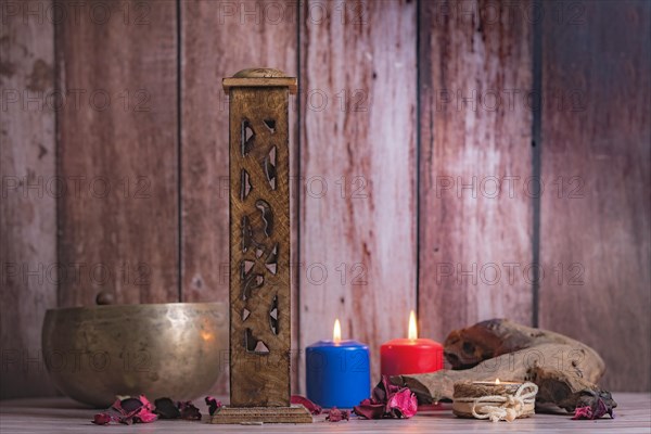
Regardless of distance from the camera, is the twine wrapped around holder or the driftwood piece at column 515, row 364 bigger? Use a full sentence.
Of the two objects, the twine wrapped around holder and the driftwood piece at column 515, row 364, the larger is the driftwood piece.
What is the longest dimension of the carved wooden tower? Use a full sentence.
The real-world length of the carved wooden tower comes to approximately 1 foot.
Please report the distance between the lens and the brass singing bowl. Use a full sentence.
The brass singing bowl appears at a camera distance of 4 feet.
